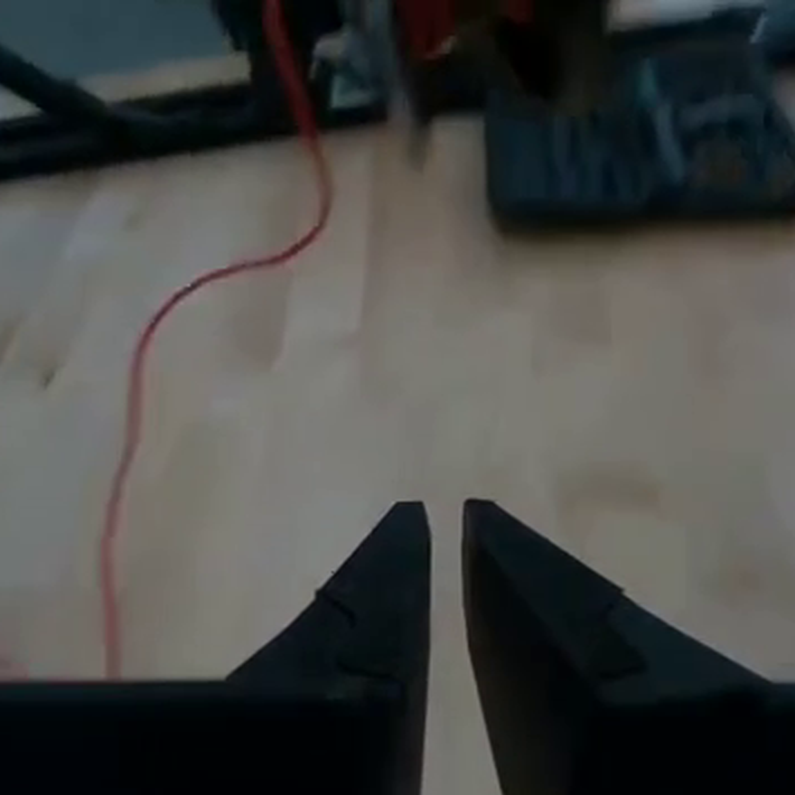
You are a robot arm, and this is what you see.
Input: Lining up with the dark tool tray located at (686, 148) — what's the left/right and up/down move for the gripper?
Output: Go 16.8 centimeters to the right and 4.8 centimeters up.
Input: I need the approach-axis distance from the fingertips to the dark tool tray located at (686, 148).
Output: Close to 34.7 centimeters.
